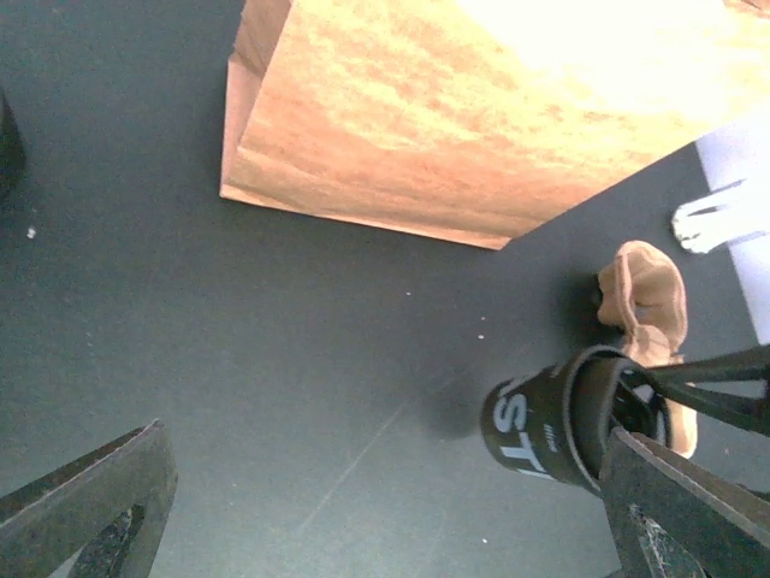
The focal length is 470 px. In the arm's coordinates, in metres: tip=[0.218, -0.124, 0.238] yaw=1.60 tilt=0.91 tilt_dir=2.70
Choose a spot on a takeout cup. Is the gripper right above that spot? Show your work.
Takeout cup: pixel (544, 424)
Where the gripper would land: (201, 454)
Gap right in the image ≈ 0.170 m
Gap up in the image ≈ 0.018 m
Image right, in the arm's axes = (cos(yaw), sin(yaw)) = (cos(1.60), sin(1.60)) = (-0.029, 1.000)
Image up, in the arm's axes = (-sin(yaw), cos(yaw)) = (-1.000, -0.029)
Move = gap right · image right + gap up · image up = 0.170 · (-0.029, 1.000) + 0.018 · (-1.000, -0.029) = (-0.023, 0.169) m
Goal = tip + move = (0.218, -0.124) + (-0.023, 0.169) = (0.195, 0.045) m
Length of the move = √((-0.023)² + 0.169²) = 0.171 m
Lined up (within 0.02 m)? 0.171 ≥ 0.02, so no
